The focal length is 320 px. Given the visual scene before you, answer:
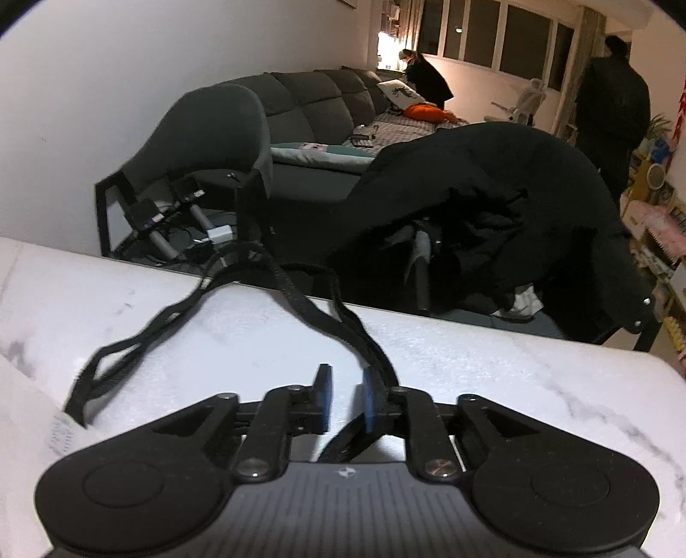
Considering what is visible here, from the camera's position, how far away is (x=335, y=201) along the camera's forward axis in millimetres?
804

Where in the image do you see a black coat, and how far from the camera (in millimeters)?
(472,206), 474 millimeters

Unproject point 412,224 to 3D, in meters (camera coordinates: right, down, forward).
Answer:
(0.098, -0.108, 0.461)

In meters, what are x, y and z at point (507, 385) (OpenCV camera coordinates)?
(0.097, 0.053, 0.170)

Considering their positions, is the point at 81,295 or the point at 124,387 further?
the point at 81,295

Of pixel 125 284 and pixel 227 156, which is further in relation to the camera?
pixel 227 156

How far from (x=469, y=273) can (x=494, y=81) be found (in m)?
4.198

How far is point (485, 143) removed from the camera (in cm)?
45.9

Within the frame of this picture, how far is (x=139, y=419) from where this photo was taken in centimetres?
13.9

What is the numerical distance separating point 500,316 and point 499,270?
11.9 centimetres

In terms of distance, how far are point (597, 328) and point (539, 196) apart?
29.0 centimetres

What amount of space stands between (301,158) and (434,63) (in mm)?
3816

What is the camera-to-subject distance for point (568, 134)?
309.7cm

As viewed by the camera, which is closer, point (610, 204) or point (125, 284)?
point (125, 284)

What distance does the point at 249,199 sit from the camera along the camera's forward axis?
640mm

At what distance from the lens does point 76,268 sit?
9.08 inches

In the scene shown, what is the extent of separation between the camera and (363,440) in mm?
123

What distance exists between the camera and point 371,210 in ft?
1.613
